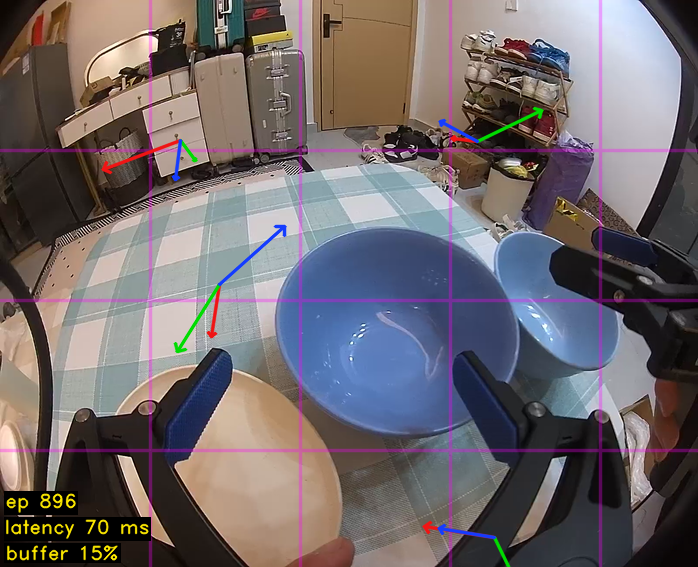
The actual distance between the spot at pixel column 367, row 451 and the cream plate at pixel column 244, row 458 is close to 12.2 cm.
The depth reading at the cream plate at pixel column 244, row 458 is 19.6 cm.
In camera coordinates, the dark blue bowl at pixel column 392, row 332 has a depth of 28.0 cm.
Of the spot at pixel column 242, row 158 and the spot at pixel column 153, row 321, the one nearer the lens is the spot at pixel column 153, row 321.
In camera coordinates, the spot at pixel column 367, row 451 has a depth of 22.7 cm.
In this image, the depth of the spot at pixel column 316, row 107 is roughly 234.6 cm.
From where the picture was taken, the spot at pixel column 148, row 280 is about 36.1 cm away.
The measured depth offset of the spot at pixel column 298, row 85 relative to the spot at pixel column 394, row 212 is 112.0 cm.
